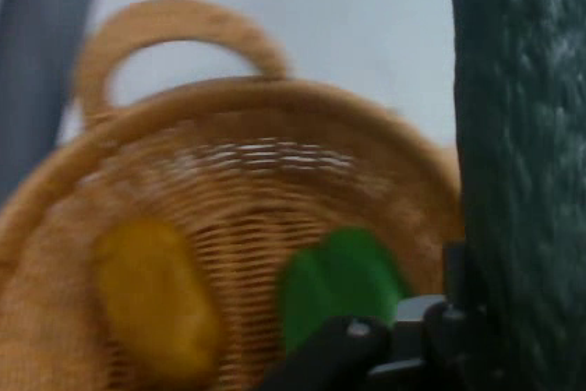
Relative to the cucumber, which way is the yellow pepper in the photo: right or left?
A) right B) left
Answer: B
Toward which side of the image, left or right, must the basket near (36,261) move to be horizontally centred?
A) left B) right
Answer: B
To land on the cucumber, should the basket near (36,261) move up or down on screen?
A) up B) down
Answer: A
